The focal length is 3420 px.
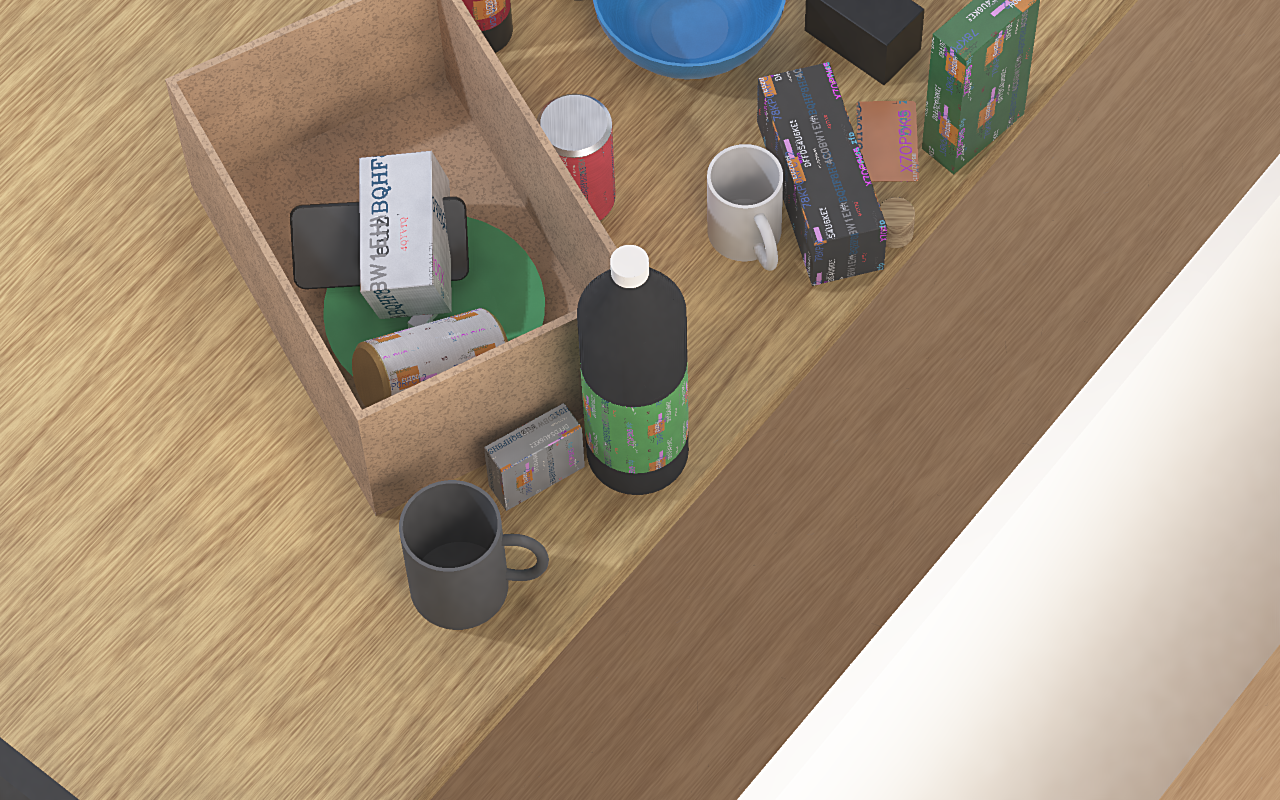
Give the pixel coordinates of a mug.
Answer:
(745, 204)

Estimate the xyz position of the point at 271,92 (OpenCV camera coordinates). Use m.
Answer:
(-0.324, -0.271, 3.013)

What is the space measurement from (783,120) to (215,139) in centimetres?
50.2

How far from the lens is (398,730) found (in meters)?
2.819

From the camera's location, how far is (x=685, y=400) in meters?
2.839

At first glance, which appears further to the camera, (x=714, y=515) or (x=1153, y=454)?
(x=714, y=515)

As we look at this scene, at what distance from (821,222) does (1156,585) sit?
1.431 ft

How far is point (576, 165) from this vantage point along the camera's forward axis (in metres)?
2.959

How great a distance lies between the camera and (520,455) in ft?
9.382

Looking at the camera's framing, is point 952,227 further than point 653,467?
Yes

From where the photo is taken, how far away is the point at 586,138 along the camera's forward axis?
9.685ft

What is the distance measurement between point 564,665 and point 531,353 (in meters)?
1.095

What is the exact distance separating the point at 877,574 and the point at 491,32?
1.039 m

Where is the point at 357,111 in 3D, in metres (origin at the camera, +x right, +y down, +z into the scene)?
(-0.256, -0.261, 3.102)

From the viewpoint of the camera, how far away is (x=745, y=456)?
13.079ft

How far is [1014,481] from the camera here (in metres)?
2.405

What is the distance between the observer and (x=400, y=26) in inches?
119.24

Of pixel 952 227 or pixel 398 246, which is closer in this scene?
pixel 398 246
